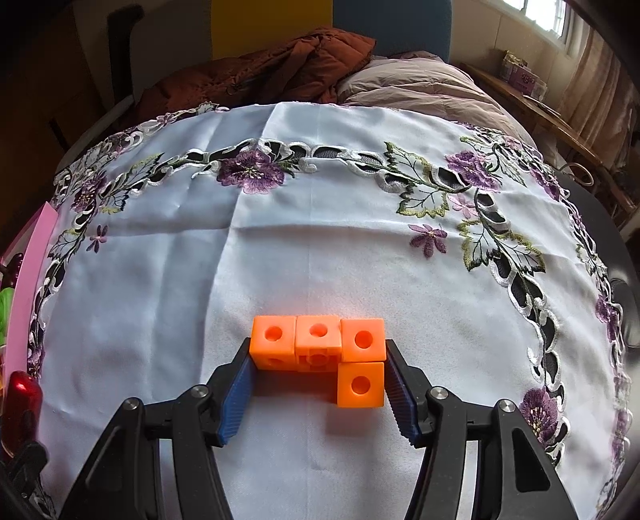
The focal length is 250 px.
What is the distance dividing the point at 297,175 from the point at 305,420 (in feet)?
0.545

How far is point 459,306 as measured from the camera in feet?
0.431

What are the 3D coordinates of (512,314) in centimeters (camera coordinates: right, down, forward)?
(13.2, 2.3, 12.7)

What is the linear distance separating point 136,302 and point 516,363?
0.246 metres

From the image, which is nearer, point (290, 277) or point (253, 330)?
point (253, 330)

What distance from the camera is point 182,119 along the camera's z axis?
25.8 centimetres

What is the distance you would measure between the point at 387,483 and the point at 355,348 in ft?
0.243

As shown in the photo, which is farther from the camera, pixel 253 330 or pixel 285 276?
pixel 285 276

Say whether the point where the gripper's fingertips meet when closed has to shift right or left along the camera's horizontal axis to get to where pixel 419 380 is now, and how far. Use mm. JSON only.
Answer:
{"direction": "right", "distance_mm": 38}

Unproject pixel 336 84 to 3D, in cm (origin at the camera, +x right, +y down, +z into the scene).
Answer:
(3.8, -40.3, 38.9)

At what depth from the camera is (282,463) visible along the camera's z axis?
0.302ft

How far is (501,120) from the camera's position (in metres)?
0.282

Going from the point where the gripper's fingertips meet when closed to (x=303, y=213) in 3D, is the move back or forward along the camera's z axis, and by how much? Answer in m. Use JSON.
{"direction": "forward", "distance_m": 0.031}

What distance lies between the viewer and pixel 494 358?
0.114 metres

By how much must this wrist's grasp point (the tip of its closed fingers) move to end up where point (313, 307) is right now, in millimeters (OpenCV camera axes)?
(-4, -22, 2)

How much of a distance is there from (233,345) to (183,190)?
0.137 metres

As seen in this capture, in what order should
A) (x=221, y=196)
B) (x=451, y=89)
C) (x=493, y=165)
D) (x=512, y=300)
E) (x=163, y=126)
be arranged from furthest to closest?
(x=451, y=89), (x=163, y=126), (x=493, y=165), (x=221, y=196), (x=512, y=300)

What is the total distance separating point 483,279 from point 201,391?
172 mm

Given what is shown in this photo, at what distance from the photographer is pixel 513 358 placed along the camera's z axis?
113 mm

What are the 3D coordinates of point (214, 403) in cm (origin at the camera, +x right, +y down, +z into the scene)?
(-3.6, 4.3, 7.2)

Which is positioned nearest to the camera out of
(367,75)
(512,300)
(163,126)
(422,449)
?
(422,449)

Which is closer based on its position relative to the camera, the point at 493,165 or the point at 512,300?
the point at 512,300

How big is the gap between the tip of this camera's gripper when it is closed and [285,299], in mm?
33

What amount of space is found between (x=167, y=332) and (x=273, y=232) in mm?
90

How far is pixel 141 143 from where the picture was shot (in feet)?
0.755

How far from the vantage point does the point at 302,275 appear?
0.140 m

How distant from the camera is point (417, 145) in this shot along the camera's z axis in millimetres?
206
